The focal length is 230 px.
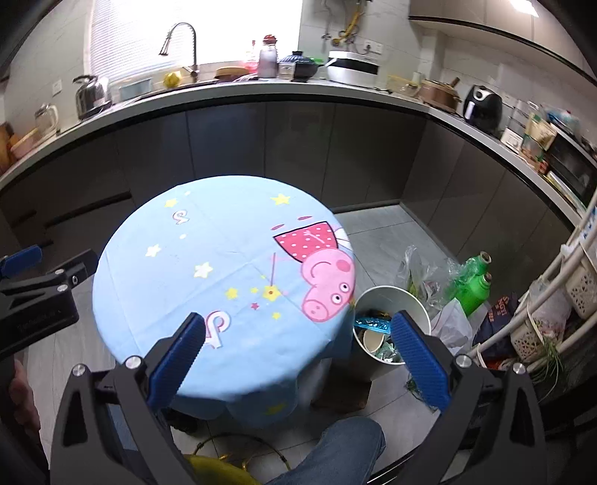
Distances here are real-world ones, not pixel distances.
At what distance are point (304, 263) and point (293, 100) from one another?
81.3 centimetres

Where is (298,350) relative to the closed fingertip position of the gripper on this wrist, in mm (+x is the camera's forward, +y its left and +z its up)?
(179, 3, -110)

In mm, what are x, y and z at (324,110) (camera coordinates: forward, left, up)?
(944, -117, 650)

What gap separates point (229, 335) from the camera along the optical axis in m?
0.314

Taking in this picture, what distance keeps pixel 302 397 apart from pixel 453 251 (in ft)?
3.993

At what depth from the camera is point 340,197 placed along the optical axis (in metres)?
1.389

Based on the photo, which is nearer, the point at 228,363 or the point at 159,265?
the point at 228,363

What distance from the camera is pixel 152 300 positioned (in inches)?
13.21

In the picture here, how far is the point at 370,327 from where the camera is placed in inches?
20.42

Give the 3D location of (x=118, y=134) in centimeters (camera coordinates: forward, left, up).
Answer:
(64.7, 75.5, 47.5)

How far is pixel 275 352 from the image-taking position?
0.303 m

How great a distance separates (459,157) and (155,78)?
1.860m

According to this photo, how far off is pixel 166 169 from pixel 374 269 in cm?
114.6

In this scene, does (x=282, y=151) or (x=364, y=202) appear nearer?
(x=282, y=151)

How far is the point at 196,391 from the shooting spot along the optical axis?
0.246 m

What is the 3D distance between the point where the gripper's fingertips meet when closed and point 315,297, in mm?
248

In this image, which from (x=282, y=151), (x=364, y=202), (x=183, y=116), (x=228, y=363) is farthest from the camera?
(x=364, y=202)

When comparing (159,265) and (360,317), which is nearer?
(159,265)

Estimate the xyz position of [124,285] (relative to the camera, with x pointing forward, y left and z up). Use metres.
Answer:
(0.345, 0.336, -0.071)

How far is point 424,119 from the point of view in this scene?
1138 mm

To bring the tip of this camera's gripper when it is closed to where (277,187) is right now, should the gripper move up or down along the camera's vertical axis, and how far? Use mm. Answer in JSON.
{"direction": "up", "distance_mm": 200}

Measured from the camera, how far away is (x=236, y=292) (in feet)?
1.208

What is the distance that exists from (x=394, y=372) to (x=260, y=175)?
1.097 m

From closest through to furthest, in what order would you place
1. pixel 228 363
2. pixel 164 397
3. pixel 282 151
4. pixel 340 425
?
pixel 164 397 < pixel 228 363 < pixel 340 425 < pixel 282 151

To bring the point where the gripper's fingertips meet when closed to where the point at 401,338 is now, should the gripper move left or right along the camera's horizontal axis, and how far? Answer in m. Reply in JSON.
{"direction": "right", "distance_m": 0.048}

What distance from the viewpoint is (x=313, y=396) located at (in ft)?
2.399

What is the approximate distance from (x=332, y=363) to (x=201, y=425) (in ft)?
1.830
